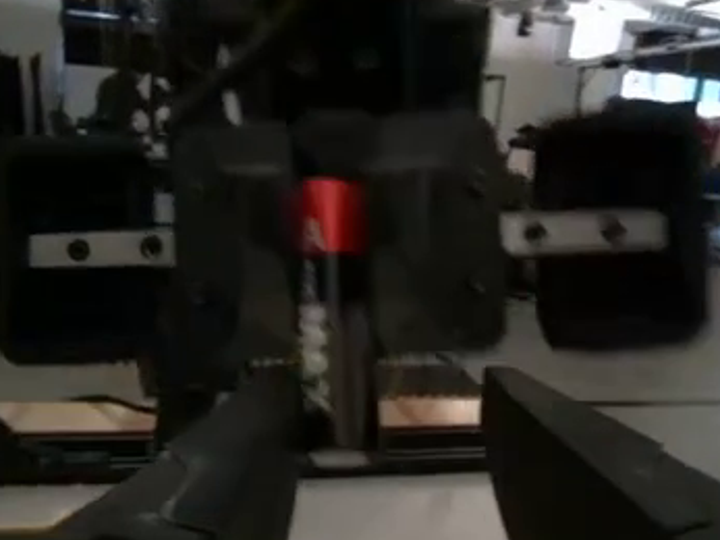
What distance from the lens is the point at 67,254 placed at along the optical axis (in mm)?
167

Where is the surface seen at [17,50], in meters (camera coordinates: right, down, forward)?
(-2.642, -1.686, 5.062)

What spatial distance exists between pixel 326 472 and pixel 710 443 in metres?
2.811

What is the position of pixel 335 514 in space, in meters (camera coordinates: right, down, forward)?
(-0.022, 0.208, 0.571)

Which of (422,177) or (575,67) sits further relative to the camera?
(575,67)

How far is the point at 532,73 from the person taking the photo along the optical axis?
578.1 centimetres

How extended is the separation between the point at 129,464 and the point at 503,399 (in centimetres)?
56.6

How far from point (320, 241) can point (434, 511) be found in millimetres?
520

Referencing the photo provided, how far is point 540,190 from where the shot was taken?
0.603ft

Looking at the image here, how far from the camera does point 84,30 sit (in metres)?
5.073

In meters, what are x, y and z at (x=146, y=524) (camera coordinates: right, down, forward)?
(-0.019, 0.023, 0.058)

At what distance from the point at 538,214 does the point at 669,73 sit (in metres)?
6.358

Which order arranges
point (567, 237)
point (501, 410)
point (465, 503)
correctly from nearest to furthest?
1. point (501, 410)
2. point (567, 237)
3. point (465, 503)

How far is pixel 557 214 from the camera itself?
170 mm

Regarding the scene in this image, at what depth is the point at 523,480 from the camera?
9.1 centimetres

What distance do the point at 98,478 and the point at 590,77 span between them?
19.425 ft

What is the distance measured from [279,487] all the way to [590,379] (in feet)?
12.221

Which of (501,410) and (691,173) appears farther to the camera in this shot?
(691,173)

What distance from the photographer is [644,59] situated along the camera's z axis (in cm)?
576.2

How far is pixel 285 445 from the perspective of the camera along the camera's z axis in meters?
0.091

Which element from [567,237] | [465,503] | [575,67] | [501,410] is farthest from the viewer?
[575,67]

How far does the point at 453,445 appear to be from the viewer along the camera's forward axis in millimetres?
707
